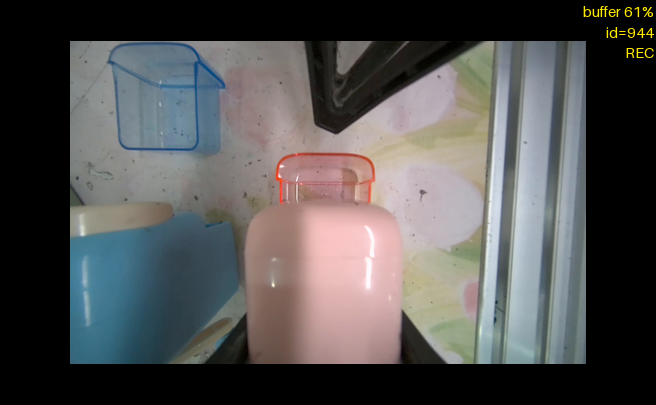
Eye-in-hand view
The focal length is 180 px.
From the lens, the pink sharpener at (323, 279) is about 5.4 centimetres away.
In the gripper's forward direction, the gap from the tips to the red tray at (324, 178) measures 6.2 centimetres.
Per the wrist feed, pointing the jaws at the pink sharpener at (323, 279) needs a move up.
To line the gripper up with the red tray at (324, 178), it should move 0.0 centimetres left and 4.0 centimetres up.
